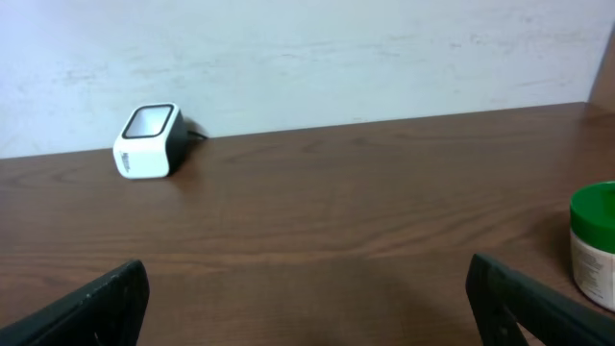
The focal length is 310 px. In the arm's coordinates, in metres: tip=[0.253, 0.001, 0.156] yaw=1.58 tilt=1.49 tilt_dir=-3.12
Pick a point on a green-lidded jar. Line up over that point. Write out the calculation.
Green-lidded jar: pixel (592, 203)
Spot straight below the gripper: below the picture
Gap right in the picture ≈ 0.216 m
Gap up in the picture ≈ 0.136 m
Picture right, in the arm's axes = (cos(yaw), sin(yaw)) = (cos(1.58), sin(1.58)) = (-0.009, 1.000)
Picture up, in the arm's axes = (-sin(yaw), cos(yaw)) = (-1.000, -0.009)
Move = gap right × picture right + gap up × picture up = 0.216 × (-0.009, 1.000) + 0.136 × (-1.000, -0.009) = (-0.138, 0.215) m
Goal = tip + move = (0.253, 0.001) + (-0.138, 0.215) = (0.115, 0.216) m
Distance to move = √((-0.138)² + 0.215²) = 0.255 m
Already lined up (within 0.02 m)? 0.255 ≥ 0.02, so no
